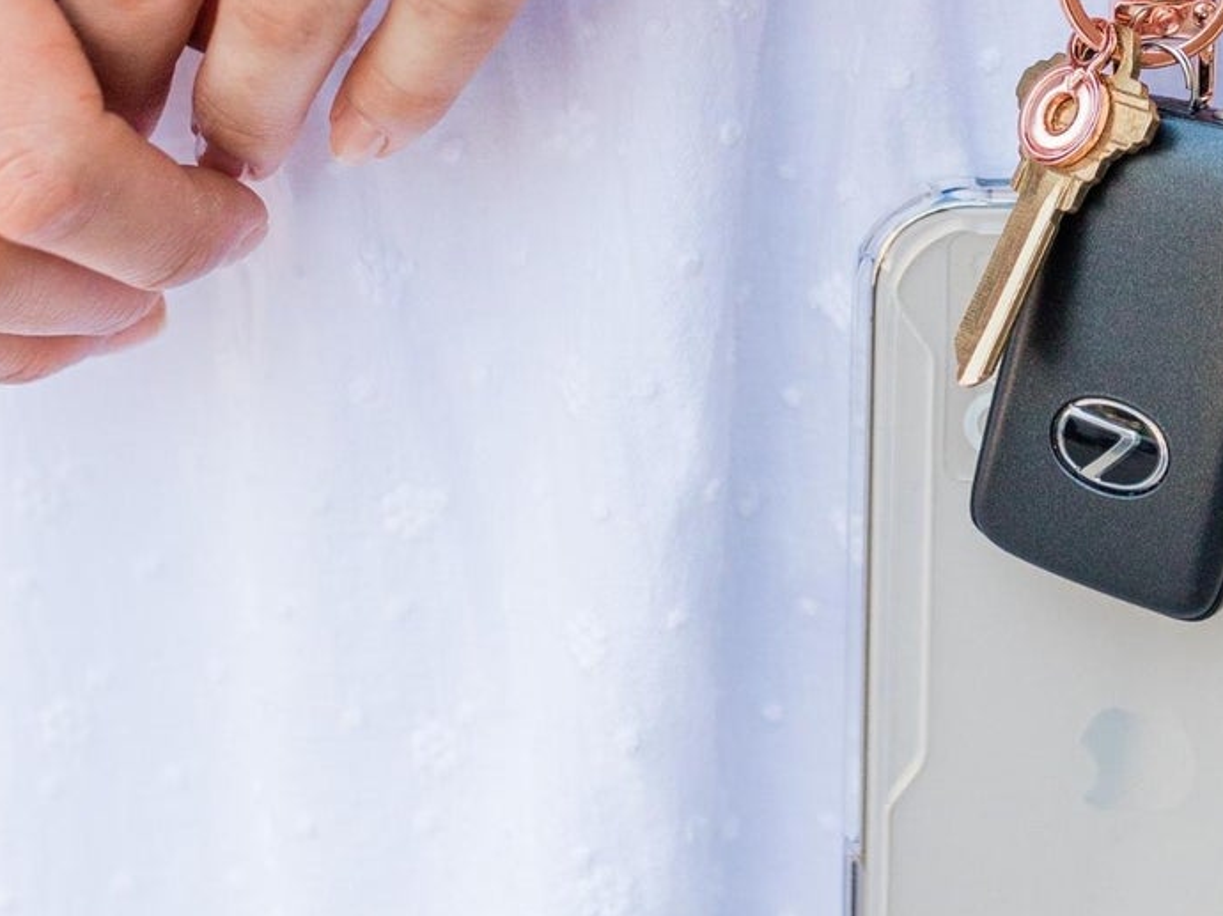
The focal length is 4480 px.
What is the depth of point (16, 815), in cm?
65.4
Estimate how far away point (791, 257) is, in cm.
64.0
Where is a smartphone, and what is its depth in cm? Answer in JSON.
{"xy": [1138, 835], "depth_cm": 64.2}
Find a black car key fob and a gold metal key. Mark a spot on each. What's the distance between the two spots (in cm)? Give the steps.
Black car key fob: pixel (1151, 369), depth ≈ 60.6 cm
Gold metal key: pixel (1053, 181), depth ≈ 59.9 cm
Difference across the image ≈ 2.8 cm
Depth difference = 60.6 - 59.9 = 0.7 cm
Distance = √(difference across the image² + depth difference²) = √(2.8² + 0.7²) = 2.9 cm
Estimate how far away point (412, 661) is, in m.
0.643
